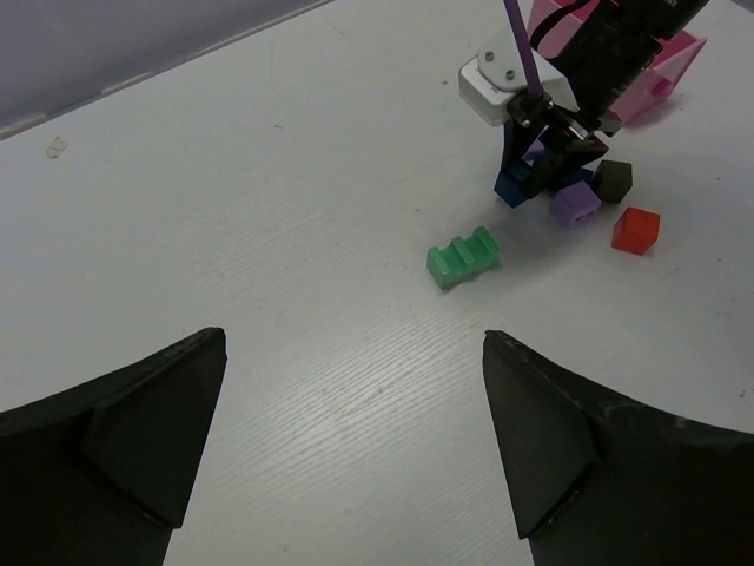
What's the distance from my viewpoint to the purple wooden cube near x=575, y=208?
about 433 millimeters

Which side of the fingers is the red wooden cube near x=636, y=230 on, and how far over?
249 millimeters to the right

fingers to the green notched wooden block near x=462, y=257 how far
about 287 millimeters

Report fingertip-to-grey-brown wooden cube near x=613, y=179 range.
about 401 millimeters

Relative to the gripper, is the purple wooden cube near x=575, y=208 on the left? Write 1 for yes and 0 for no.
0

